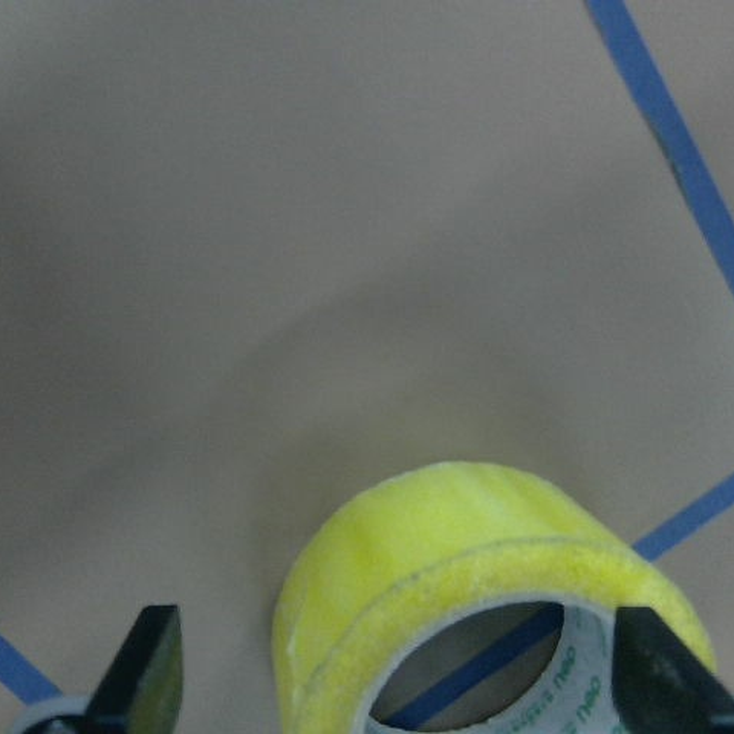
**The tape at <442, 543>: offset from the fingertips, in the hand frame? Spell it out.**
Thirteen millimetres to the right, fourteen millimetres up, thirteen millimetres forward

